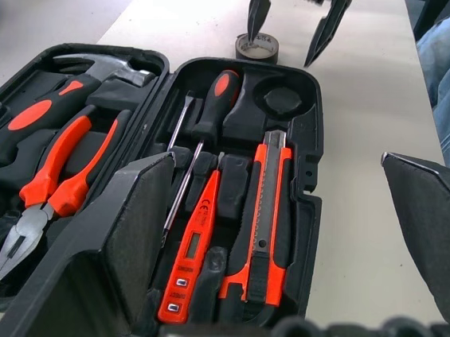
Operator: Which is nearer in depth, the orange-and-black utility knife at (252, 287) or the tape roll?
Robot: The orange-and-black utility knife
Operator: For a two-finger grasp, how wide is the orange-and-black utility knife at (252, 287)?
Robot: Approximately 0.033 meters
Operator: I'd like the real length of the orange-and-black utility knife at (252, 287), please.
Robot: Approximately 0.126 meters
Operator: the depth at the orange tester screwdriver at (174, 307)?
Robot: Approximately 0.179 meters
